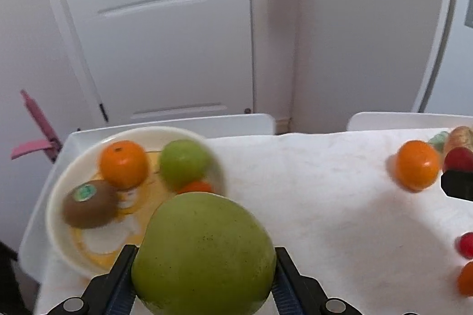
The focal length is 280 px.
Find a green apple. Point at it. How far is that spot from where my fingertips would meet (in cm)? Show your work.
Where the fingertips would meet: pixel (205, 253), depth ≈ 13.1 cm
Green apple: pixel (185, 164), depth ≈ 27.6 cm
Ahead = object depth - fingertip depth = 27.6 - 13.1 = 14.5 cm
Right of the fingertips ≈ -2.0 cm
Down from the fingertips ≈ -5.1 cm
Distance = √(ahead² + right² + down²) = √(14.5² + (-2.0)² + (-5.1)²) = 15.5 cm
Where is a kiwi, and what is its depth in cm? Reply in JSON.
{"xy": [90, 205], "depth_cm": 25.7}
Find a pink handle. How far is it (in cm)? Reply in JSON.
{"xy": [43, 123], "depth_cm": 44.0}
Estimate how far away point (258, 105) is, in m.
1.32
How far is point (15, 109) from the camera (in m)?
0.75
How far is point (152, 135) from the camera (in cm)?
33.6
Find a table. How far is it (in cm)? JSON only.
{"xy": [320, 221], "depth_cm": 26.4}
